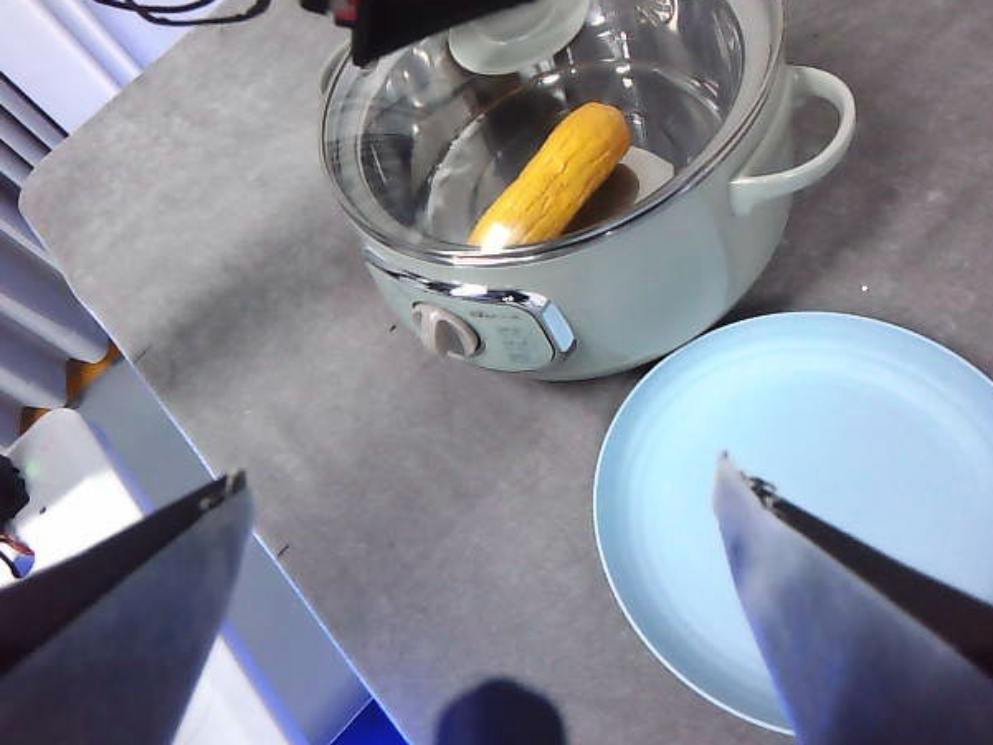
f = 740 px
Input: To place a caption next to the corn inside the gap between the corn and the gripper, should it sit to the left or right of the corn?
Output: Left
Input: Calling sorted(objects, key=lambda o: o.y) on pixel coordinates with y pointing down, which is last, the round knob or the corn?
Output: The round knob
